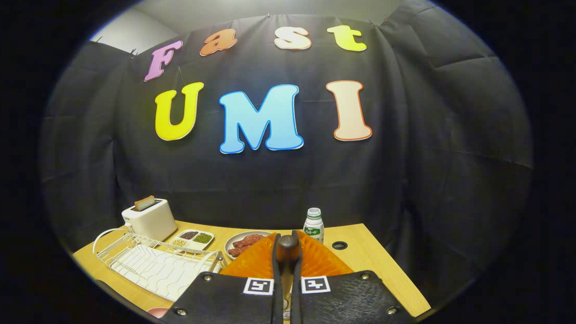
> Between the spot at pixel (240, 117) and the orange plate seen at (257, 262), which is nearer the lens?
That would be the orange plate seen at (257, 262).
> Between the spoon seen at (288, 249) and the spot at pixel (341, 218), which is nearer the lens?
That would be the spoon seen at (288, 249).
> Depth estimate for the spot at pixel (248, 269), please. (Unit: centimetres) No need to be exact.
8 cm, roughly.
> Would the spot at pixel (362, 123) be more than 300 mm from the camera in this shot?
Yes.
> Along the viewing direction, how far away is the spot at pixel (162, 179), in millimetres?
It's about 672 mm away.
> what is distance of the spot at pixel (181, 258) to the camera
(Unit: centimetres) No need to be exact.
39 cm.
